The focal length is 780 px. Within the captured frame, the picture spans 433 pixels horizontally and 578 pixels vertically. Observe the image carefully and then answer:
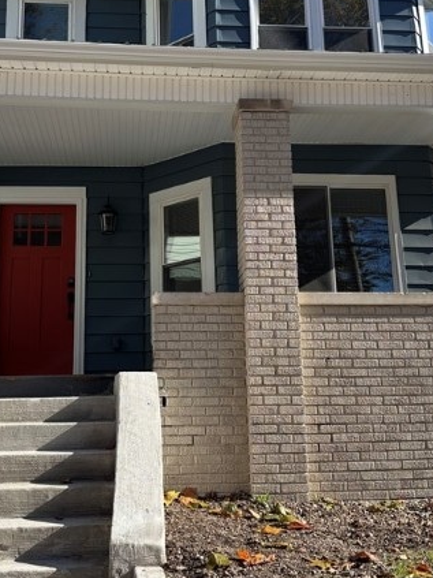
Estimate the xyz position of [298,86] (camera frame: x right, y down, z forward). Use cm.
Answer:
(77, -190, 717)

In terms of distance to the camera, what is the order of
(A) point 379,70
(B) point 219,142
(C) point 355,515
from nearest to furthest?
1. (C) point 355,515
2. (A) point 379,70
3. (B) point 219,142

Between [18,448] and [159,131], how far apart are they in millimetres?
4071

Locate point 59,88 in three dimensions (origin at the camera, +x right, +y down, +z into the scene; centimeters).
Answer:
(-144, -184, 697)

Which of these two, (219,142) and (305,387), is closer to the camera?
(305,387)

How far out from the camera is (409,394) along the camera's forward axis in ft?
22.4

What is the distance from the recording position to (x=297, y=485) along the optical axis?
6403 millimetres

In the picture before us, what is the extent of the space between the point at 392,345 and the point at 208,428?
1.78 meters

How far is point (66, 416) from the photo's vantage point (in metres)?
6.01

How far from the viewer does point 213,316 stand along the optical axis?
6798mm

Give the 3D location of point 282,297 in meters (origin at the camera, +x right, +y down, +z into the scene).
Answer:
(0.56, 0.06, 6.72)

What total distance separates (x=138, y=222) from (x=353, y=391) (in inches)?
147

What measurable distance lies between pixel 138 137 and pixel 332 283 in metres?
2.79

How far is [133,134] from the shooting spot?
8.41 m

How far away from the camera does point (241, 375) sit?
6730 mm

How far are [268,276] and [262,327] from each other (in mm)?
443

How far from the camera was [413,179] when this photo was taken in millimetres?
9250

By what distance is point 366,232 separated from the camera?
9266 mm

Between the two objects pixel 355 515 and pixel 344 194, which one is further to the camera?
pixel 344 194

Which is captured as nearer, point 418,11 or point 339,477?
point 339,477

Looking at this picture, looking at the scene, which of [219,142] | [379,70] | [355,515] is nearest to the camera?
[355,515]

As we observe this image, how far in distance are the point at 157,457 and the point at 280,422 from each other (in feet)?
5.99

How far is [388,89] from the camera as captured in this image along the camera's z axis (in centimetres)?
734
